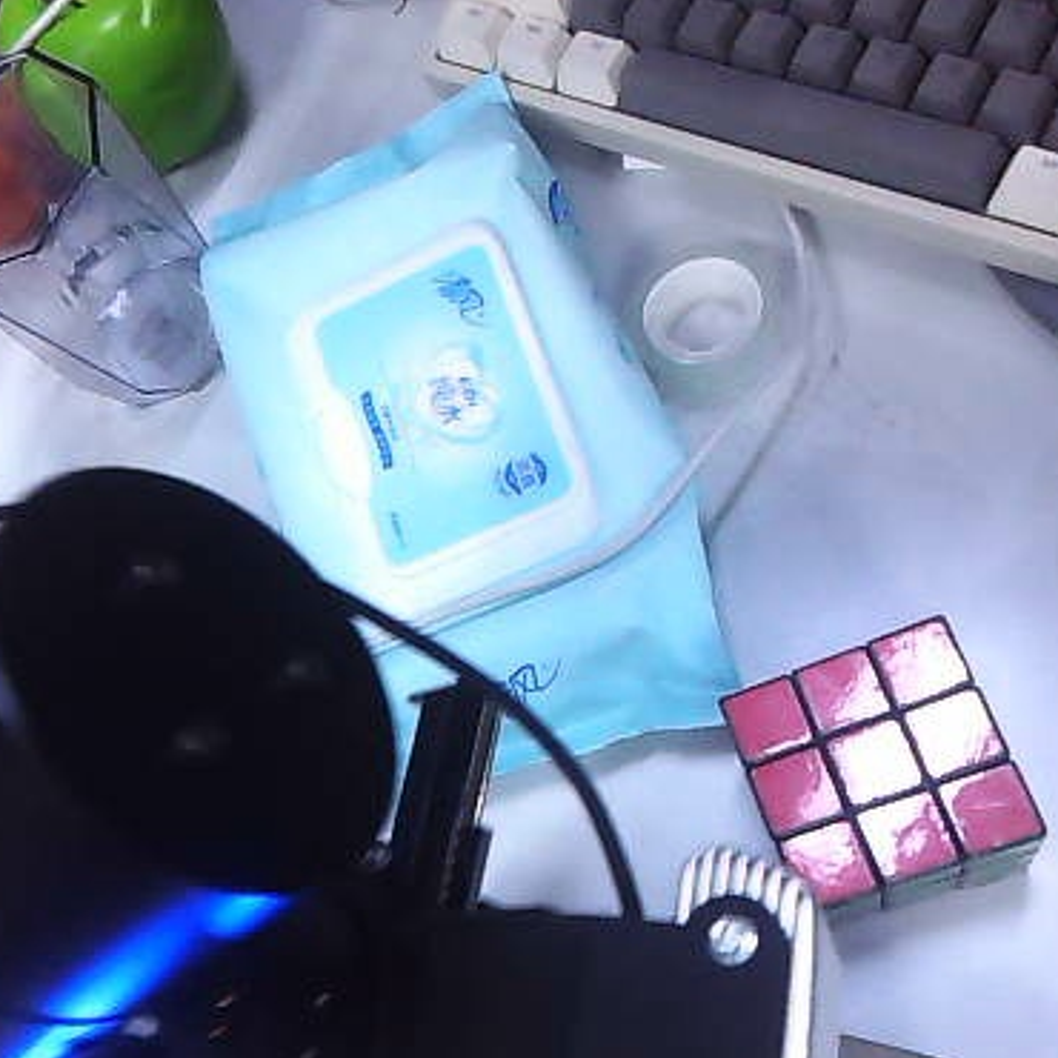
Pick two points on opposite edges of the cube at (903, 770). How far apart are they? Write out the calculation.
Real span ~ 5.7 cm
Opposite edges: (767, 825), (1002, 732)
Span in the image = sqrt((1002 - 767)**2 + (825 - 732)**2) = 253 px
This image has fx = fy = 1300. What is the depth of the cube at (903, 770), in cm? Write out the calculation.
Depth = focal length * real span / span in the image = 1300 * 5.7 / 253 = 29.3 cm
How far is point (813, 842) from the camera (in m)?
0.310
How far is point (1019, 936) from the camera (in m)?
0.342
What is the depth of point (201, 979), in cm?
21.1
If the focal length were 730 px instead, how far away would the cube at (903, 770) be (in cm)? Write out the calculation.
Depth = focal length * real span / span in the image = 730 * 5.7 / 253 = 16.4 cm
